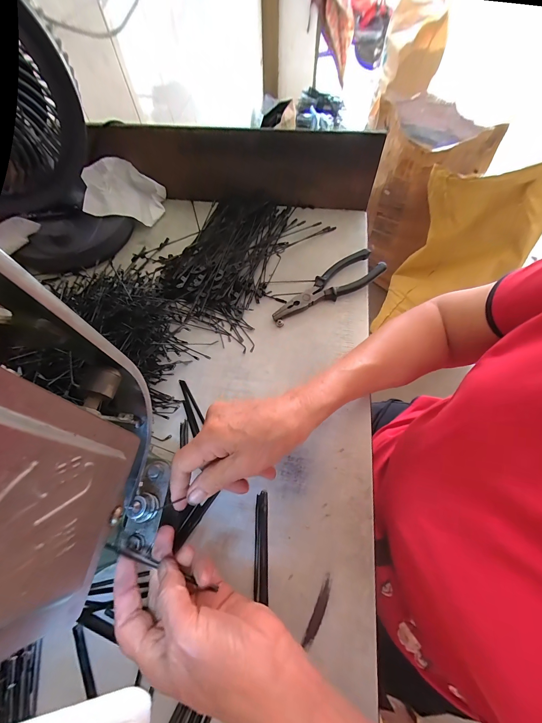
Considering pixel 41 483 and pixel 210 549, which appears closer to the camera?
pixel 41 483

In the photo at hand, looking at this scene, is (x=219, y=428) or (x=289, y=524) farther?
(x=289, y=524)

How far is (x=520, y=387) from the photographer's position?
0.192 meters

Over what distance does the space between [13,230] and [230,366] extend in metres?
0.368

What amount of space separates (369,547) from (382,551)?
2.40 inches

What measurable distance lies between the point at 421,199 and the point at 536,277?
990mm

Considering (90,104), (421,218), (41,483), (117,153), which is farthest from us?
(421,218)

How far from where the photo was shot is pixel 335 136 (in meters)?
0.420

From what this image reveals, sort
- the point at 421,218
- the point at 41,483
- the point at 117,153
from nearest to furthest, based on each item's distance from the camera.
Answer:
the point at 41,483
the point at 117,153
the point at 421,218

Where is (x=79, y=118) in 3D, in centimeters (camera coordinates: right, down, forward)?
(-21.1, -26.7, 31.0)

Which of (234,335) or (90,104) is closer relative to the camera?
(234,335)

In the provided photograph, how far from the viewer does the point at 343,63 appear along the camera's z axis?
1661mm

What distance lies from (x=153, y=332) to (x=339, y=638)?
36.3 cm

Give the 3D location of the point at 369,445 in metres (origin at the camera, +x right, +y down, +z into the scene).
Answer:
(0.110, 0.094, 0.315)

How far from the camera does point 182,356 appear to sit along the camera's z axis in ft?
1.225

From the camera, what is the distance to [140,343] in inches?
13.33

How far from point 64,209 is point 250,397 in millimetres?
425

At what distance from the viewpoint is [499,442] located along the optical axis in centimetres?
19.8

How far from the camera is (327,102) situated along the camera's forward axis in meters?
1.402

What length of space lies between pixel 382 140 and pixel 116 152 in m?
0.431

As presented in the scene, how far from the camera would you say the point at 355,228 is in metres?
0.481

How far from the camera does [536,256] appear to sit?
1.306m

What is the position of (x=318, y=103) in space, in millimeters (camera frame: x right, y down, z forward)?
(242, -1302, 1423)
